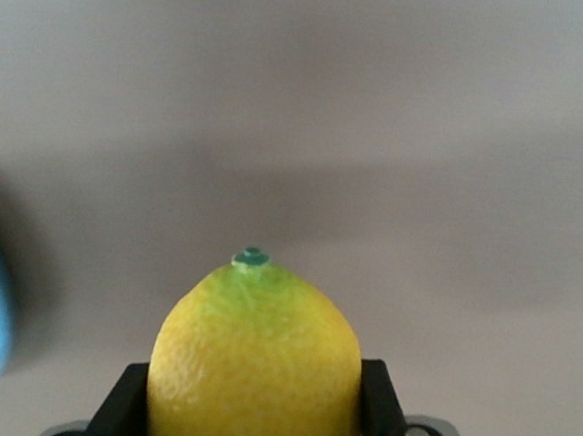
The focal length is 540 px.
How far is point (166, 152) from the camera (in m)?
0.258
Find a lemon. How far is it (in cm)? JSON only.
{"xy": [253, 390], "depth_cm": 12.6}
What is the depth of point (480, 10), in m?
0.205
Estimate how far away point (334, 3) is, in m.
0.213
